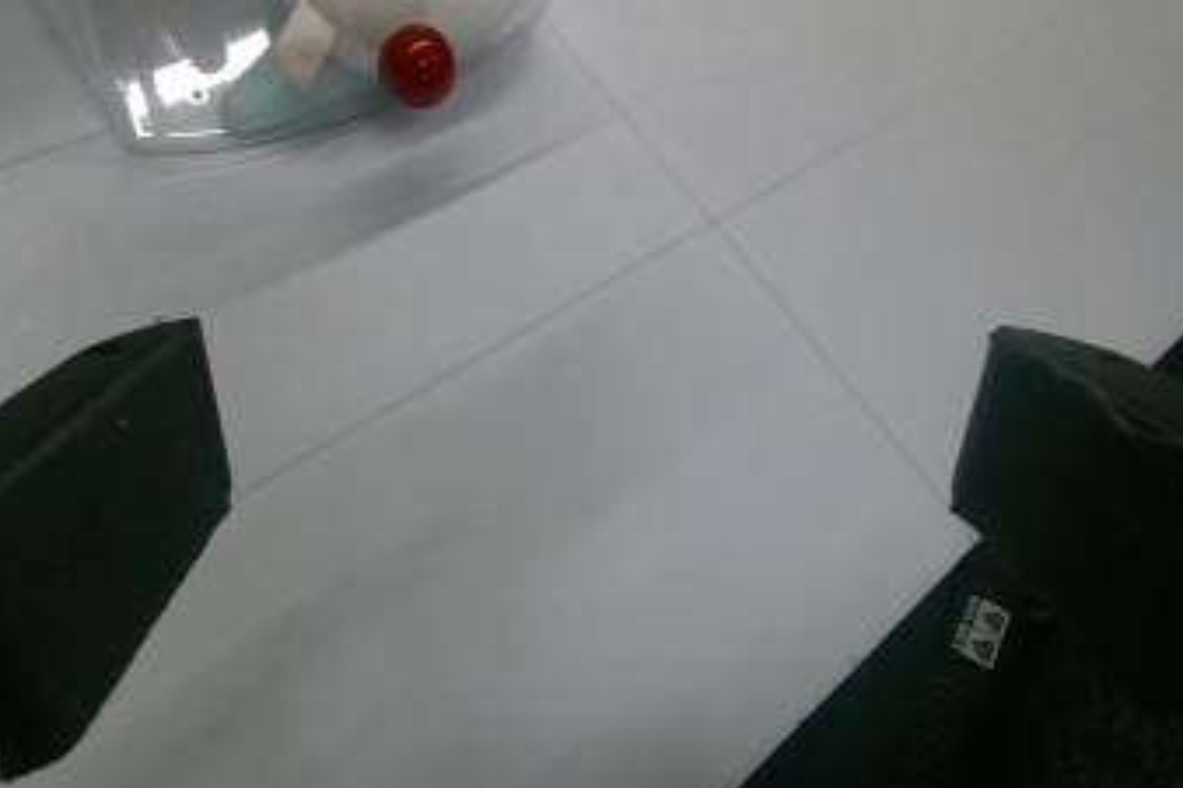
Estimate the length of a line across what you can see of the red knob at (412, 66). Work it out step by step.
True size ~ 1.6 cm
Edges: (379, 66), (456, 66)
Size in the image = 456 - 379 = 77 px
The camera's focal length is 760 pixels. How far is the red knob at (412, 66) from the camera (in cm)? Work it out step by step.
Distance = focal length * true size / size in the image = 760 * 1.6 / 77 = 15.8 cm
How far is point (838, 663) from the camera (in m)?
0.170
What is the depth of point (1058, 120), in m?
0.259
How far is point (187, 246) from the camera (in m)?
0.169
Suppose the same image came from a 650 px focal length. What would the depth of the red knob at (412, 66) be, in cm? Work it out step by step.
Distance = focal length * true size / size in the image = 650 * 1.6 / 77 = 13.5 cm
